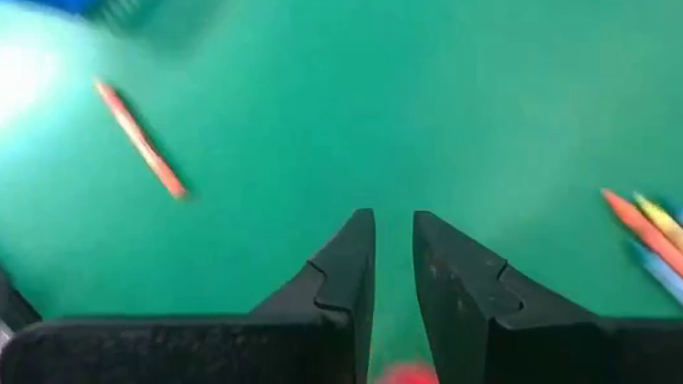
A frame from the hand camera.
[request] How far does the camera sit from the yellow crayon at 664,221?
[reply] around 19.9 cm
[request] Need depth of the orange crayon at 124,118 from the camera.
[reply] around 26.2 cm
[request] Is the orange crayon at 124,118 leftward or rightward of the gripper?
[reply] left
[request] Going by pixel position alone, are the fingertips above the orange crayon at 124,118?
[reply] no
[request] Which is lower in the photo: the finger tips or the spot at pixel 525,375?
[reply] the spot at pixel 525,375
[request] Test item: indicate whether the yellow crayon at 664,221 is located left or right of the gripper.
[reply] right
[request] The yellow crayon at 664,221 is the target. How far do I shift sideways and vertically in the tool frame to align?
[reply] 13.7 cm to the right; 4.2 cm down
